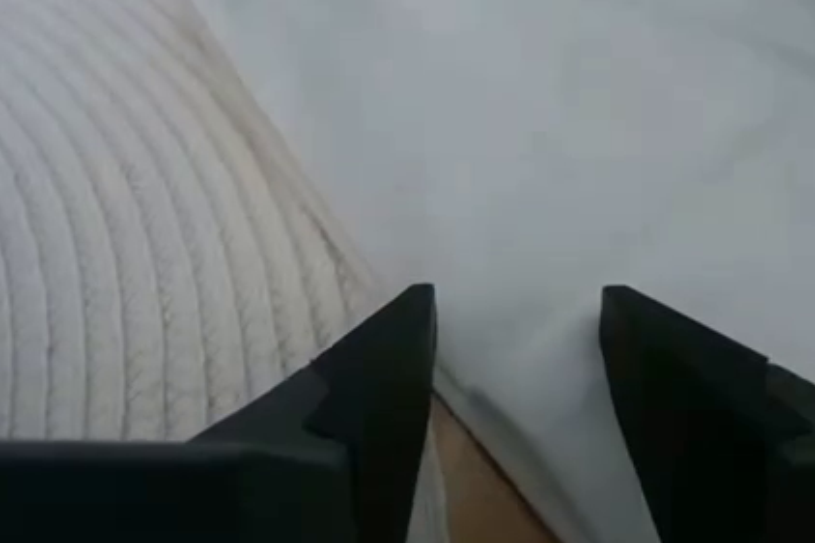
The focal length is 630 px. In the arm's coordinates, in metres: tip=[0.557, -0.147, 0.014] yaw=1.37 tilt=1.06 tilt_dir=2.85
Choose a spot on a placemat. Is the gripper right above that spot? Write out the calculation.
Placemat: at (12, 201)
Spot straight below the gripper: (511, 332)
Gap right in the picture: about -0.091 m
Gap up in the picture: about 0.016 m
Picture right, in the arm's axes = (cos(yaw), sin(yaw)) = (cos(1.37), sin(1.37)) = (0.199, 0.980)
Picture up, in the arm's axes = (-sin(yaw), cos(yaw)) = (-0.980, 0.199)
Move = gap right * picture right + gap up * picture up = -0.091 * (0.199, 0.980) + 0.016 * (-0.980, 0.199) = (-0.034, -0.086) m
Target = tip + move = (0.557, -0.147) + (-0.034, -0.086) = (0.523, -0.233) m
Length of the move = sqrt((-0.034)^2 + (-0.086)^2) = 0.092 m
Lined up (within 0.02 m)? 0.092 >= 0.02, so no
